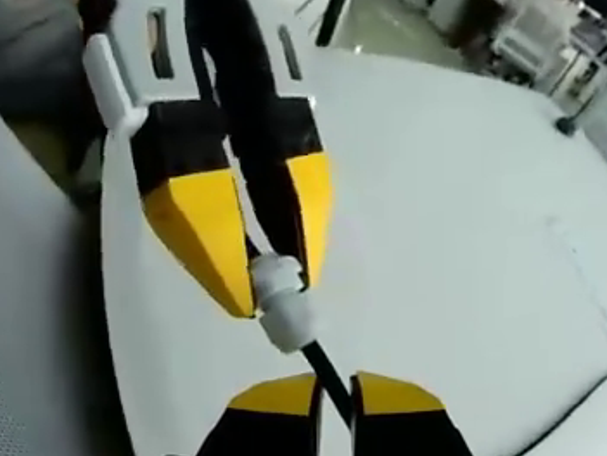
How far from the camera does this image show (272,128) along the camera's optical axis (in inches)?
4.98

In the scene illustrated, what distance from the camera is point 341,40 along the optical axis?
8.170 feet

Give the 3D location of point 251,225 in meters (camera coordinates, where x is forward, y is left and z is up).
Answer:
(0.337, 0.048, 0.002)

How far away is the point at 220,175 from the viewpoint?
105 mm

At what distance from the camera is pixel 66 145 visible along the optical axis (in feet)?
2.231

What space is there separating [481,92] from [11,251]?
2.907ft

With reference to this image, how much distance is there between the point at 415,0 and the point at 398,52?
1.738 metres

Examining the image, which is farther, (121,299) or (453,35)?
(453,35)

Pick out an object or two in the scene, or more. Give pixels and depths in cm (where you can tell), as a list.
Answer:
- cable (324, 363)
- gland (284, 304): 11.7 cm

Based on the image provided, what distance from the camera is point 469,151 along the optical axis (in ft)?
1.764

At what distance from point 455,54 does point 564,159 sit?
3105 mm

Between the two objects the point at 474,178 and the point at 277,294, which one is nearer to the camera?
the point at 277,294

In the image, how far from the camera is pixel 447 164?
1.619 feet

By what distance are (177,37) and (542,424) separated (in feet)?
1.377

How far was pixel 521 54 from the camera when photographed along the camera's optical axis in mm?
2387

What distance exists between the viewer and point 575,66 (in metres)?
2.834

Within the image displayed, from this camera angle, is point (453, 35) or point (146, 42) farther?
point (453, 35)

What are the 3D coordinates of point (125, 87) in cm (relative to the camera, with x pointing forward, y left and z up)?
(9.0, 5.1, 3.9)
